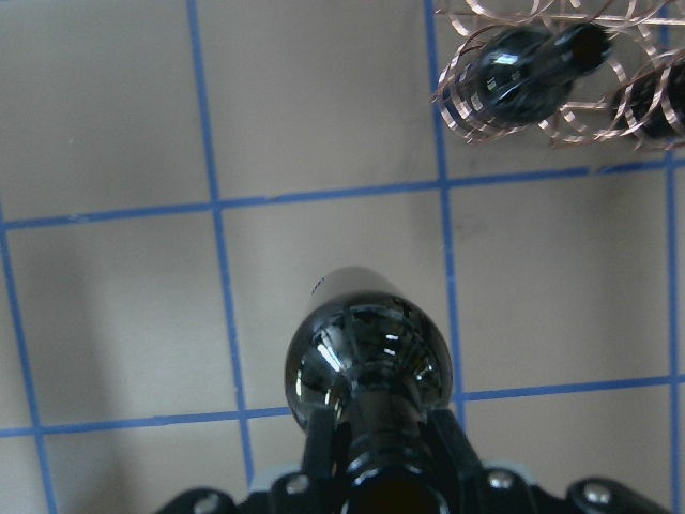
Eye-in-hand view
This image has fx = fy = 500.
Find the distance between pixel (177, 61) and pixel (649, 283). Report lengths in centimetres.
55.1 centimetres
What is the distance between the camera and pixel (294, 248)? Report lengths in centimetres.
53.7 centimetres
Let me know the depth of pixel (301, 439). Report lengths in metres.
0.563 metres
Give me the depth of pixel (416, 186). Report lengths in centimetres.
52.6 centimetres
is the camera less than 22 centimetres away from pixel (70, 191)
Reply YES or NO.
NO
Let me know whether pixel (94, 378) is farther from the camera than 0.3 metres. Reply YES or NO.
YES
